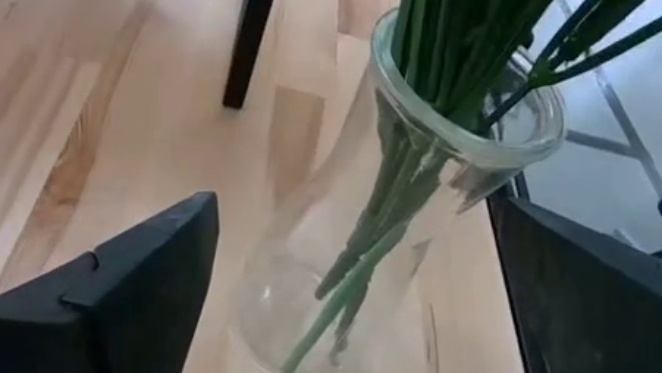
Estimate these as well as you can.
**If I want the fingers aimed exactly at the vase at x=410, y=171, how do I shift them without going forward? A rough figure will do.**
right: 1cm, then up: 1cm

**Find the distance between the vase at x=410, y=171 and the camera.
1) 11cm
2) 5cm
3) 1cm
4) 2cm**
1)

